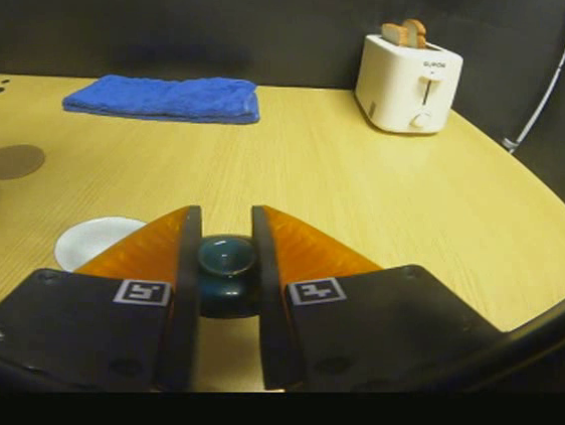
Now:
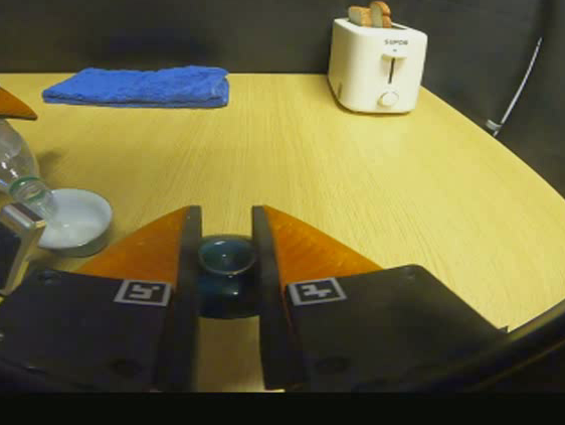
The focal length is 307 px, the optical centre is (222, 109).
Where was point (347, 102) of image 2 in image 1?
[379, 121]
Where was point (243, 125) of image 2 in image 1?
[274, 142]
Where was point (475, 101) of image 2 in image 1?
[495, 120]
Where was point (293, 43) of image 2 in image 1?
[321, 58]
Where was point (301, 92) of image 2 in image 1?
[331, 109]
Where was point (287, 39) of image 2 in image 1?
[316, 54]
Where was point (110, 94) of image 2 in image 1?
[136, 103]
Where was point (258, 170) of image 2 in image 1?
[290, 189]
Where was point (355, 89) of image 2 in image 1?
[389, 109]
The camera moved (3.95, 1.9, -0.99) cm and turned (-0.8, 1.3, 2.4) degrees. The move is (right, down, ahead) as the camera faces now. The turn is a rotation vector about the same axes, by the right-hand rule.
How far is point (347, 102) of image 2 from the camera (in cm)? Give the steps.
Same point in image 1: (379, 121)
Lens distortion: too large to triangulate
Estimated depth ≈ 44.4 cm
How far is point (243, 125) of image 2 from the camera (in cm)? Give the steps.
Same point in image 1: (274, 142)
Lens distortion: too large to triangulate
Estimated depth ≈ 42.0 cm
